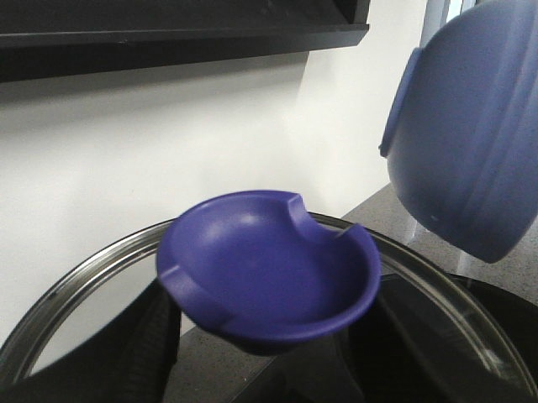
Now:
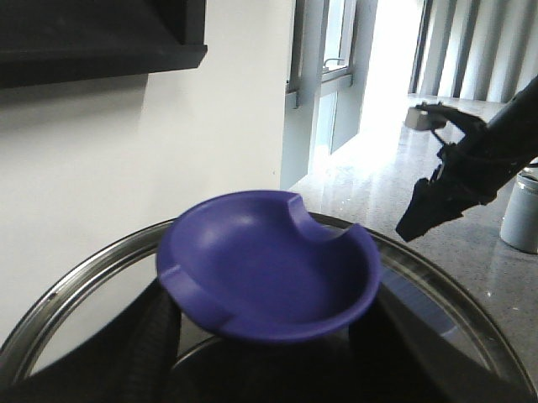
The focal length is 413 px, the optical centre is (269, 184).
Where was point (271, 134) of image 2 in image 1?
hidden
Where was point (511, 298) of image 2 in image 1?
out of view
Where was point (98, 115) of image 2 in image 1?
[271, 86]
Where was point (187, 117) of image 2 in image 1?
[332, 93]
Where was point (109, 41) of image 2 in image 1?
[300, 21]
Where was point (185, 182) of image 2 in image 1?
[323, 153]
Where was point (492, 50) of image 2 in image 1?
out of view
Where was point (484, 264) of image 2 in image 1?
out of view
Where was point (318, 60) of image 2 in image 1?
hidden
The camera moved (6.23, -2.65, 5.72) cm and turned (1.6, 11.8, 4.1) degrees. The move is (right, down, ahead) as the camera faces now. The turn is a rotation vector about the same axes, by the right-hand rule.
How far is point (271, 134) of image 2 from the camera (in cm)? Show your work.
Match in image 1: hidden, so can't triangulate
Estimated depth ~ 76.0 cm
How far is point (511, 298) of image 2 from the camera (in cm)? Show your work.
Match in image 1: out of view, so can't triangulate
Estimated depth ~ 58.0 cm
